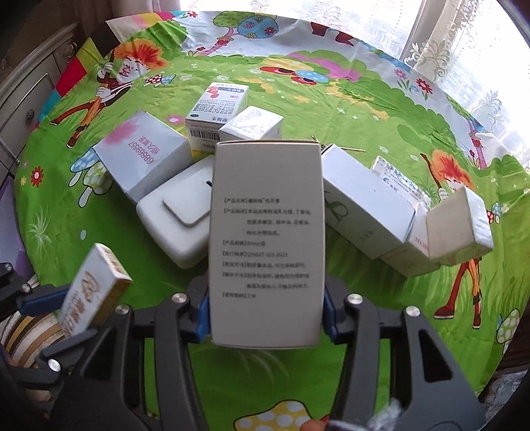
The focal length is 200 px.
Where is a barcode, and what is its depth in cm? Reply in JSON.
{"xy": [204, 134], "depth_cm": 15.9}
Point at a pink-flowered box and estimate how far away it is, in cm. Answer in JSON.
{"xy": [142, 159], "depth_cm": 13.3}
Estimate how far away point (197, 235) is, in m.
0.121
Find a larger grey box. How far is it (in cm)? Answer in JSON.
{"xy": [267, 239], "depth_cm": 8.1}
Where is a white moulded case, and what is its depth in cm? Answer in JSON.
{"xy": [176, 219], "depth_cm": 12.5}
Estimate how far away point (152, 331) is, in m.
0.061
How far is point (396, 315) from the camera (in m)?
0.065
